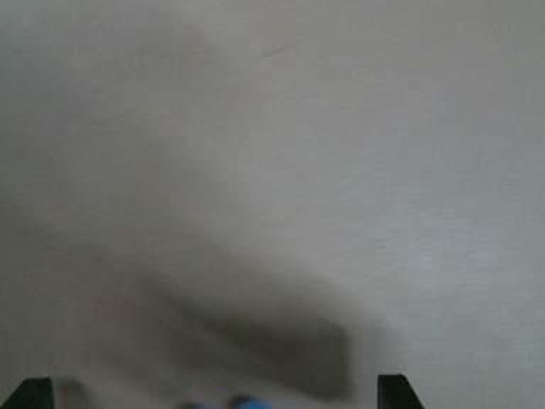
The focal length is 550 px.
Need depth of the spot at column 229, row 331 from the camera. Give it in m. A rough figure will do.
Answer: roughly 0.16 m
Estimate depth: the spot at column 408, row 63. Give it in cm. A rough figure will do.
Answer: roughly 16 cm
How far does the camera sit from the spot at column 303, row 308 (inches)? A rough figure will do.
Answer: roughly 6 in
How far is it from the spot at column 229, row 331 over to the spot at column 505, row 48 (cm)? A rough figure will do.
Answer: roughly 12 cm
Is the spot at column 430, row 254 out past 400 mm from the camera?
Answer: no
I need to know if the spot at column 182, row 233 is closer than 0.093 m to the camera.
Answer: no
